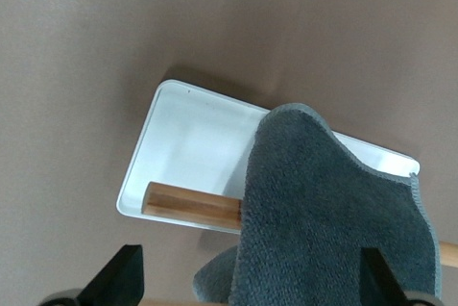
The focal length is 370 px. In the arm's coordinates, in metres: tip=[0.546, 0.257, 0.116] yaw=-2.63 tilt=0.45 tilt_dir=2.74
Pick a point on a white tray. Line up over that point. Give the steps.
White tray: at (195, 140)
Where the gripper would land: (250, 246)
Gap right in the image ≈ -0.013 m
Gap up in the image ≈ -0.005 m, after correcting for the viewing angle (in raw pixels, the point is above the landing spot)
Image right, in the arm's axes = (cos(yaw), sin(yaw)) = (cos(-2.63), sin(-2.63)) = (-0.872, -0.490)
Image up, in the arm's axes = (-sin(yaw), cos(yaw)) = (0.490, -0.872)
Move = gap right * image right + gap up * image up = -0.013 * (-0.872, -0.490) + (-0.005) * (0.490, -0.872) = (0.009, 0.011) m
New position = tip + move = (0.546, 0.257) + (0.009, 0.011) = (0.555, 0.268) m
Distance to move = sqrt(0.009^2 + 0.011^2) = 0.014 m
Lined up before the move (within 0.02 m)? 0.014 < 0.02, so yes
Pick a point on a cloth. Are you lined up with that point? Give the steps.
Cloth: at (317, 206)
Where the gripper would land: (250, 246)
Gap right in the image ≈ 0.041 m
Gap up in the image ≈ -0.001 m
Image right, in the arm's axes = (cos(yaw), sin(yaw)) = (cos(-2.63), sin(-2.63)) = (-0.872, -0.490)
Image up, in the arm's axes = (-sin(yaw), cos(yaw)) = (0.490, -0.872)
Move = gap right * image right + gap up * image up = 0.041 * (-0.872, -0.490) + (-0.001) * (0.490, -0.872) = (-0.036, -0.019) m
New position = tip + move = (0.546, 0.257) + (-0.036, -0.019) = (0.510, 0.238) m
Distance to move = sqrt((-0.036)^2 + (-0.019)^2) = 0.041 m
Lined up (within 0.02 m)? 0.041 >= 0.02, so no
